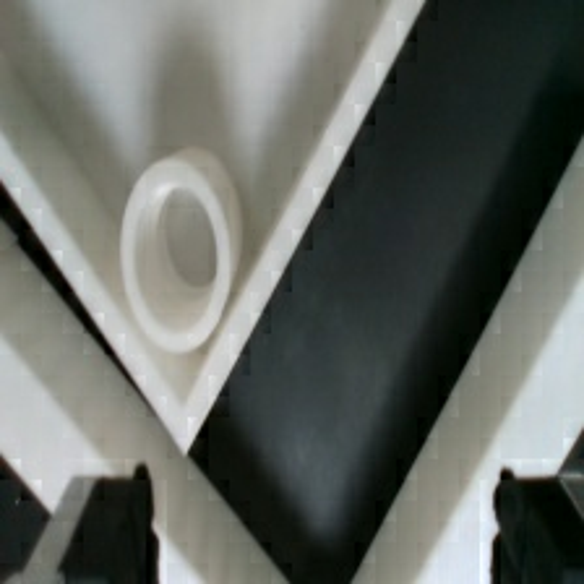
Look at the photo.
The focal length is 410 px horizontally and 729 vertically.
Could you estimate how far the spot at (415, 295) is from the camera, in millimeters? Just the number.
152
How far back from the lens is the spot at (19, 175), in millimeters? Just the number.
133
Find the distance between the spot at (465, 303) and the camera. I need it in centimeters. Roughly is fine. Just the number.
15
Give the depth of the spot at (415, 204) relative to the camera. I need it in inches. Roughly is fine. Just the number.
6
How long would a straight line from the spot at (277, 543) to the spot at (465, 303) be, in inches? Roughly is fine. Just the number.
4
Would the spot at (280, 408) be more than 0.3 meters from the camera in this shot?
nope
